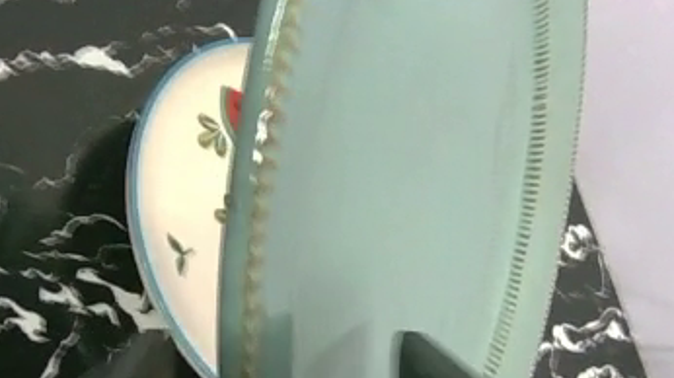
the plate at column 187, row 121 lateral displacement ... 45 millimeters to the left
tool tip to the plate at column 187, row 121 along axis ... 196 millimeters
